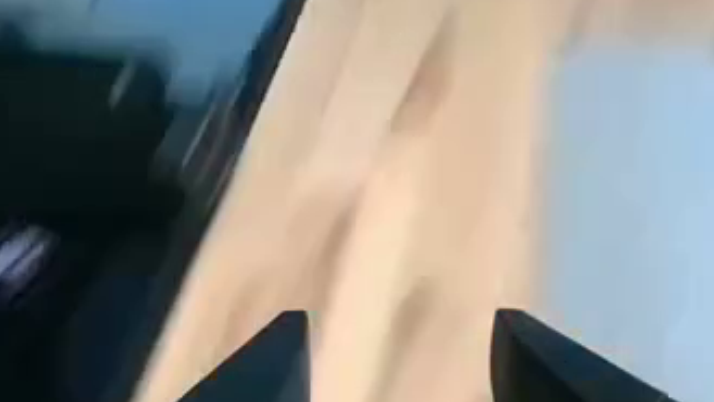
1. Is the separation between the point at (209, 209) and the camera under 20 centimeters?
No.
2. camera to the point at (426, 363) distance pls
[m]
Around 0.374 meters.
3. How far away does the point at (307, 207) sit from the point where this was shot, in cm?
Around 44.5 centimeters.
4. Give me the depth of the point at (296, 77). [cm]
Around 51.0 centimeters.
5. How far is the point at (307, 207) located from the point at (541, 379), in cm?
Around 36.8 centimeters.
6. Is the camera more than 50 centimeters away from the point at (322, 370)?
No.
